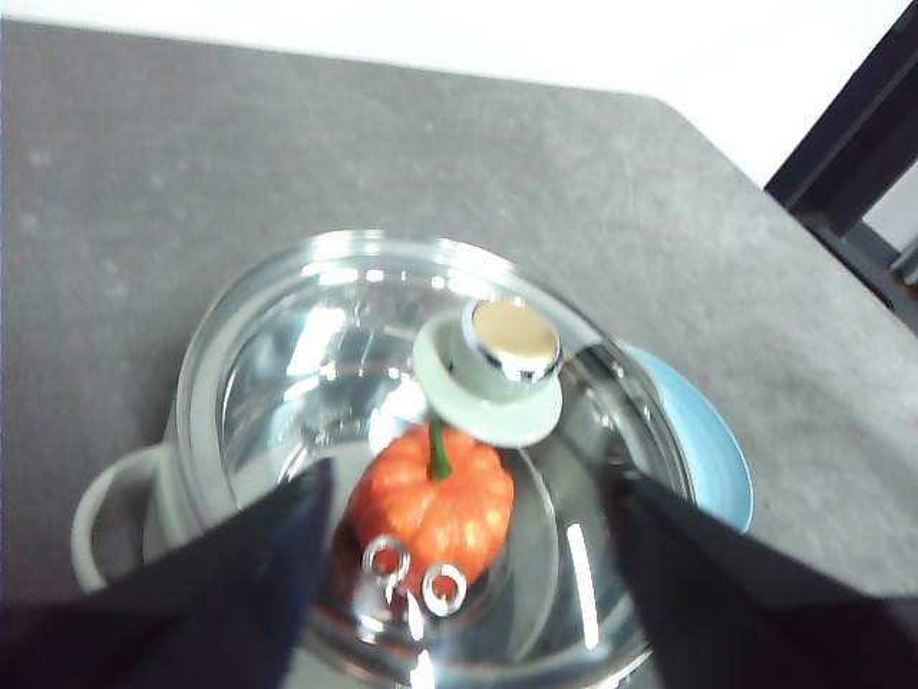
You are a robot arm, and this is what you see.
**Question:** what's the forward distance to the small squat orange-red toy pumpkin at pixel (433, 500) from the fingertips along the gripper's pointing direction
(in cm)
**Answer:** About 14.6 centimetres, forward only.

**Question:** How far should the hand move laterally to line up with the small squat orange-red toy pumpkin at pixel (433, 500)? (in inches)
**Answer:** 0.7 inches left to line up with the small squat orange-red toy pumpkin at pixel (433, 500).

